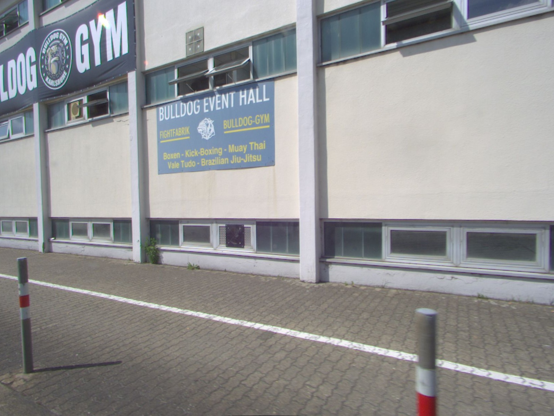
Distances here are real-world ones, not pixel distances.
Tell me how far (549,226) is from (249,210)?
441 cm

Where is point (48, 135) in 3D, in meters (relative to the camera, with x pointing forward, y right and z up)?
(9.74, -6.68, 2.06)

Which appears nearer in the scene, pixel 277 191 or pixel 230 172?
pixel 277 191

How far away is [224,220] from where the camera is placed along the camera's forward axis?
6702 mm

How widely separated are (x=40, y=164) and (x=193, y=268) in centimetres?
636

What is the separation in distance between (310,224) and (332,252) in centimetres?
58

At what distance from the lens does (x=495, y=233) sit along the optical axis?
457 centimetres

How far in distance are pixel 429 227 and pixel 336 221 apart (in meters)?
1.37

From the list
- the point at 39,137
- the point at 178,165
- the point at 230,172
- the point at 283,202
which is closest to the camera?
the point at 283,202

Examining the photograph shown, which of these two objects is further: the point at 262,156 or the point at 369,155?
the point at 262,156

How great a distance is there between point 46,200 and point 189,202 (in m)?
5.64

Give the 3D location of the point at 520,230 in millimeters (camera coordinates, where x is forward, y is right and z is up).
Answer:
(4458, 3107, -280)

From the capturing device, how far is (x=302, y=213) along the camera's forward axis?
18.7 feet

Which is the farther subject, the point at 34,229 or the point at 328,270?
the point at 34,229

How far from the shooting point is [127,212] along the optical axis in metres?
8.12

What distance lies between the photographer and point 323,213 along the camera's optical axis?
568cm

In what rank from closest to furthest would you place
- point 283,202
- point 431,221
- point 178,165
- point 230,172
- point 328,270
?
1. point 431,221
2. point 328,270
3. point 283,202
4. point 230,172
5. point 178,165

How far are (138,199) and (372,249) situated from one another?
17.2 feet

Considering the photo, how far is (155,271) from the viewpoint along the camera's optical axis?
6737 mm

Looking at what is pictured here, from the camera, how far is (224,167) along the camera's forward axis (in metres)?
6.62

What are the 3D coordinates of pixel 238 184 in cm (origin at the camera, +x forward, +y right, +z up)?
(650, -74, 43)

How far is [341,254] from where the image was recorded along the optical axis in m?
5.58

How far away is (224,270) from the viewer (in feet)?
21.9
